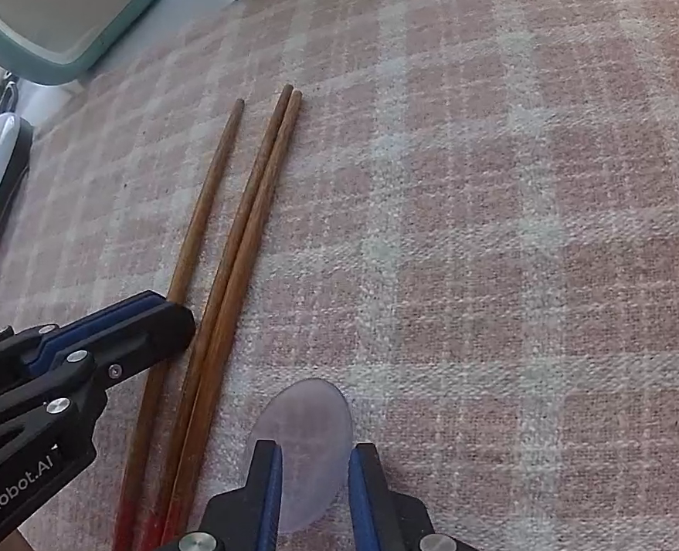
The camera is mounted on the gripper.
Question: Which of these is closer to the viewer: point column 568, row 473 or point column 222, row 264?
Answer: point column 568, row 473

Question: How much distance separates the camera from the translucent plastic spoon at column 307, row 434? (Unit: centimeters) Roughly is fine.
Answer: 13 cm

Question: Based on this photo, what's the distance between point column 88, row 357 and the translucent plastic spoon at column 307, row 434? (Unit: centimeters) Roughly is fine.
Answer: 7 cm

